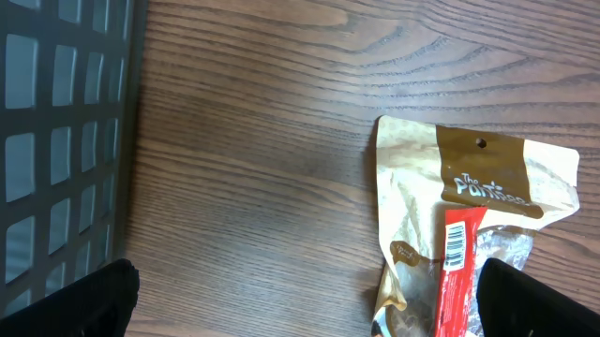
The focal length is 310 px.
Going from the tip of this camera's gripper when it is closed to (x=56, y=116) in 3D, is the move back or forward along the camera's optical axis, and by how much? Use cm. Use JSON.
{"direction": "forward", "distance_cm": 4.1}

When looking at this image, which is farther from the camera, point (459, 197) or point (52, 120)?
point (459, 197)

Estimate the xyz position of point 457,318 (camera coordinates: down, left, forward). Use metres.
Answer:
(0.106, -0.112, 0.215)

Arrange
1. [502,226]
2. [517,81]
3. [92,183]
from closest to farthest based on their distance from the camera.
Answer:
[92,183] → [502,226] → [517,81]

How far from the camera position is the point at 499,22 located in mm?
218

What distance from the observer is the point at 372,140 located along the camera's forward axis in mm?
238

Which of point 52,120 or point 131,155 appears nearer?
point 52,120

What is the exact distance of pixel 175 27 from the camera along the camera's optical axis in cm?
22.4

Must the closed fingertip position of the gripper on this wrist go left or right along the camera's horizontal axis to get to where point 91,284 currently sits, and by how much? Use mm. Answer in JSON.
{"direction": "left", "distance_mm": 49}

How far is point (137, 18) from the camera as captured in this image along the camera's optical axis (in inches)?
8.15

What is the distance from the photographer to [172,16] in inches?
8.74

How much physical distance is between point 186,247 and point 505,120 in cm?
27.8

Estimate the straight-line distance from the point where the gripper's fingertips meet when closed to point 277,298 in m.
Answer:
0.191

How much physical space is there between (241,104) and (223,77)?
0.024m

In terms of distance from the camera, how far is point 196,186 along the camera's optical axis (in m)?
0.249

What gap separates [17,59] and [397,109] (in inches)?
8.45

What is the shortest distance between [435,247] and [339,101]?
0.128m

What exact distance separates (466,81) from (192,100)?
0.682ft

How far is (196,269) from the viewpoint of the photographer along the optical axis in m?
0.264

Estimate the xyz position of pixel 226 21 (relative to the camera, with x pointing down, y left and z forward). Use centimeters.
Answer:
(-10.9, 5.5, 22.2)

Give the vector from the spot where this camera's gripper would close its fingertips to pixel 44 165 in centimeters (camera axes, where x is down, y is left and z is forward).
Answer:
(-3.6, 11.3, 3.9)

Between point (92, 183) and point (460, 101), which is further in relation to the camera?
point (460, 101)

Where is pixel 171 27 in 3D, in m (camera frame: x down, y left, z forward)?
(-0.106, 0.096, 0.224)

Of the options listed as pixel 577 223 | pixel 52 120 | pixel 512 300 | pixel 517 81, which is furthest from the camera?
pixel 577 223

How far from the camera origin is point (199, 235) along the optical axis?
0.258 meters

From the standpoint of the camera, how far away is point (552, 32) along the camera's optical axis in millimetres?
218

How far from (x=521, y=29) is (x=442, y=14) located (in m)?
0.059
